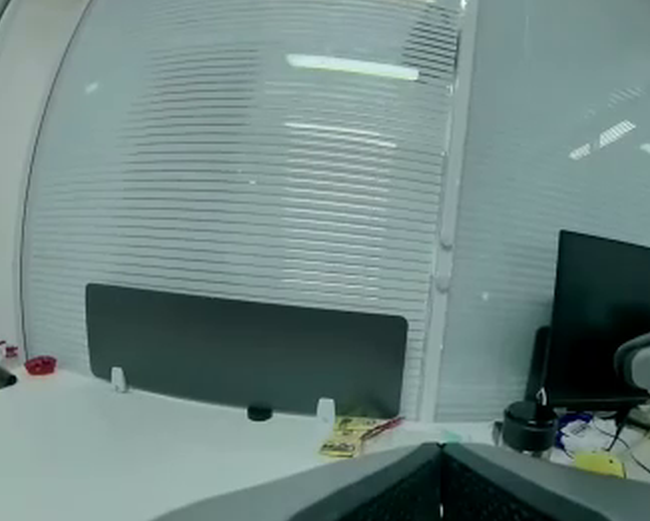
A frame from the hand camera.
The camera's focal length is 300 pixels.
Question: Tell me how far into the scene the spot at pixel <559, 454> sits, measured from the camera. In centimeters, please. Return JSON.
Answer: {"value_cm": 38.2}

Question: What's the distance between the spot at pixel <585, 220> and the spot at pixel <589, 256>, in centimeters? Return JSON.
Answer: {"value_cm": 22.2}

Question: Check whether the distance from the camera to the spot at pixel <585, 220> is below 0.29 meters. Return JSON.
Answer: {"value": false}

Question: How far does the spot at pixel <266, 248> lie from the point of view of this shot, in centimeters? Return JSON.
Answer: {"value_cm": 70.6}

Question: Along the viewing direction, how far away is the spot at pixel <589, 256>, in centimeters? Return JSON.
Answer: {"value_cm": 43.5}

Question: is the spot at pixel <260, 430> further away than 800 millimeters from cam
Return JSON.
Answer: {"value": false}

